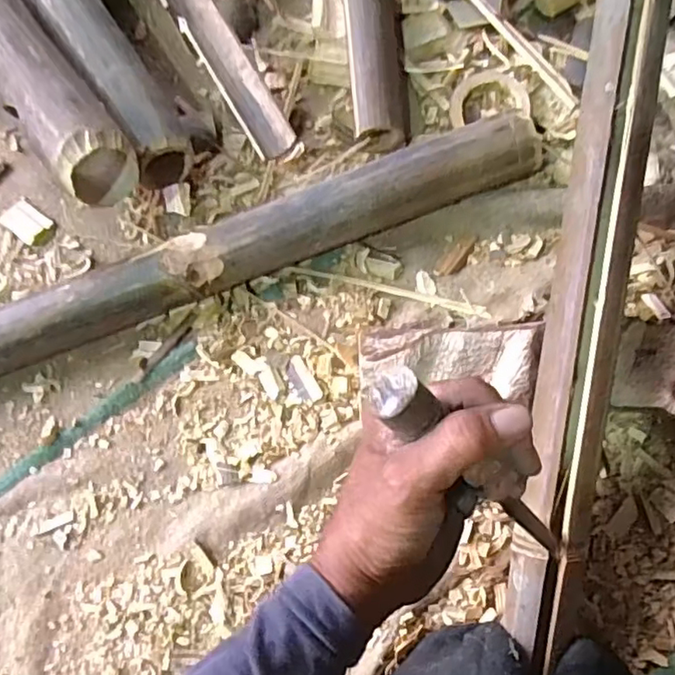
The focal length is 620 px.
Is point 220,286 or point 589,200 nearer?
point 589,200

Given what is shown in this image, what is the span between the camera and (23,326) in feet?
1.782

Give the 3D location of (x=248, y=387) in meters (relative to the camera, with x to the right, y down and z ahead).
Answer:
(-0.078, 0.047, 0.560)

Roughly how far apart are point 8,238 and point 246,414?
281 mm

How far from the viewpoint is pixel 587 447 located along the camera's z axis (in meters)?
0.420

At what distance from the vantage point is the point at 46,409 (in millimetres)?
581

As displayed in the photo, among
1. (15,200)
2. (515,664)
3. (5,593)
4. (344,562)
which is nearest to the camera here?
(344,562)

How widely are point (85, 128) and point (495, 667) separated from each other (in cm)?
49.8

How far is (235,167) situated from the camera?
61.8 centimetres

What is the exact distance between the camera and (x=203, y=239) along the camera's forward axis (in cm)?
54.0

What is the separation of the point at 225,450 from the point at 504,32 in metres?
0.462

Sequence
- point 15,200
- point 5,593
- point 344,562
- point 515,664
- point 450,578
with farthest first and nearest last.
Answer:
point 15,200
point 5,593
point 450,578
point 515,664
point 344,562

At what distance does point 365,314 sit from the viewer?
1.821 feet

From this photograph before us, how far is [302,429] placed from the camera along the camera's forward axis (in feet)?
1.770

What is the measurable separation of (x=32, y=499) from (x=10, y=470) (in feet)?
0.115

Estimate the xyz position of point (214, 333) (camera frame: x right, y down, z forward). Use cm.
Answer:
(-10.6, -0.1, 56.3)

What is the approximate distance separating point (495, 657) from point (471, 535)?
0.327ft

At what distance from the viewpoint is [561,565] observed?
41.7cm

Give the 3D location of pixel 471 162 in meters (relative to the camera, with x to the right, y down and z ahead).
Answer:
(0.112, -0.143, 0.517)

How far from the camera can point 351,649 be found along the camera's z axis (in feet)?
0.954

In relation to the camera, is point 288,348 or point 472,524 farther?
point 288,348

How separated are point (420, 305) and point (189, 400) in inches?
8.72

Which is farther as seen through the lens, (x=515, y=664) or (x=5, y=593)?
(x=5, y=593)
